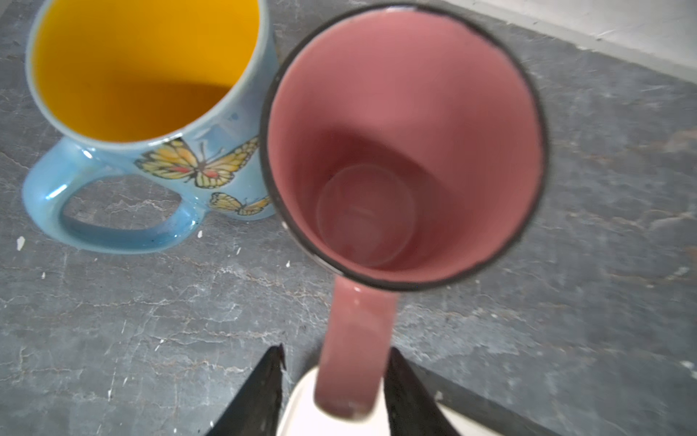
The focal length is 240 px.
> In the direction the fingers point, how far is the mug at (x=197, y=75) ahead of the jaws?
Roughly 9.7 cm.
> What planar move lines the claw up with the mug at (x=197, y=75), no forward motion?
7.4 cm left, then 9.3 cm up.
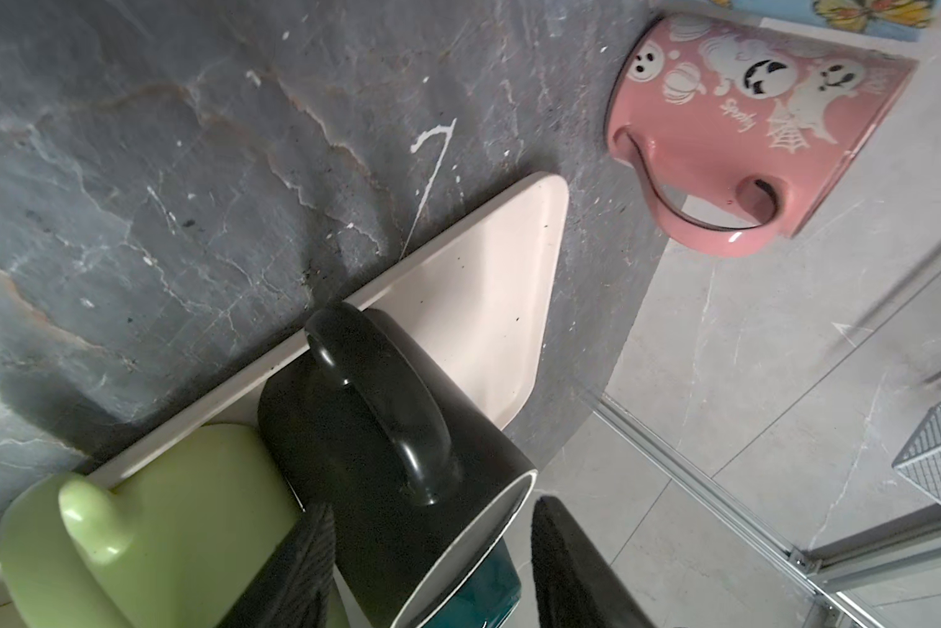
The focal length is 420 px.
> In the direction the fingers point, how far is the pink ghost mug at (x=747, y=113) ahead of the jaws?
Roughly 15.8 cm.
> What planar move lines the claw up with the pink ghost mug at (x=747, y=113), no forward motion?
15.7 cm right, then 6.8 cm up.
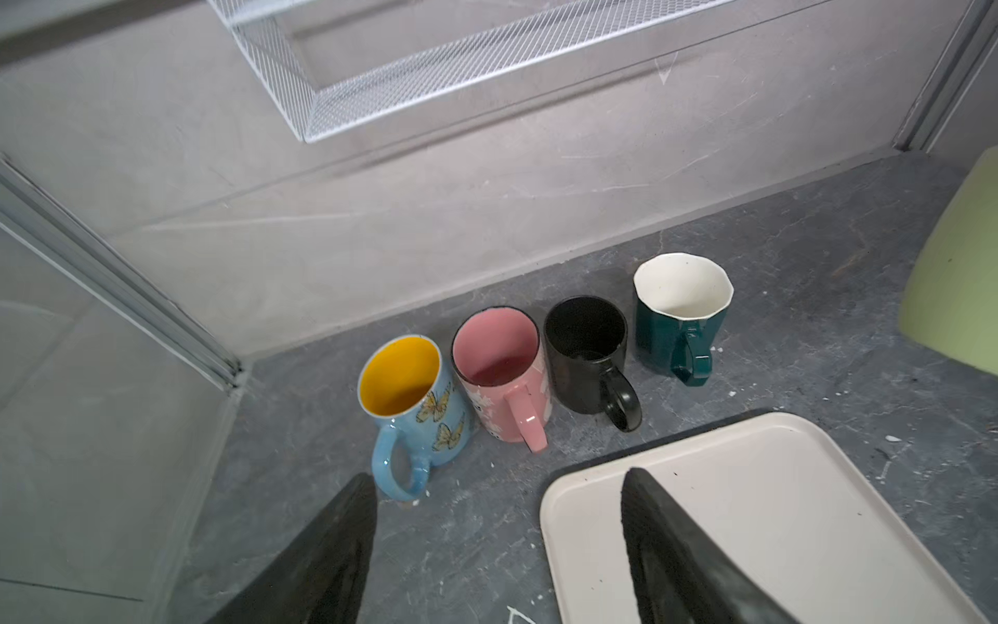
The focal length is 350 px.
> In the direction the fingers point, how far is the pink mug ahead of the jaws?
Roughly 25.2 cm.
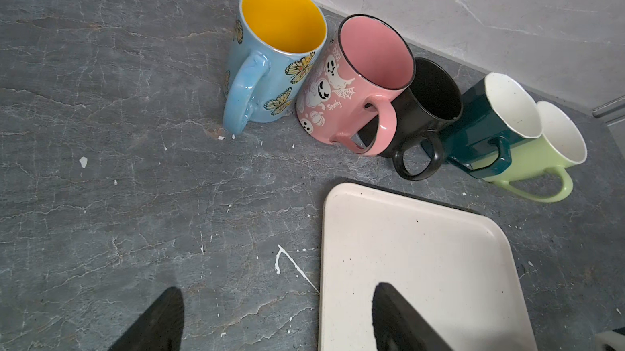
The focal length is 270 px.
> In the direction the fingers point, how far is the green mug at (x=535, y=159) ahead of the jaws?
Roughly 23.3 cm.
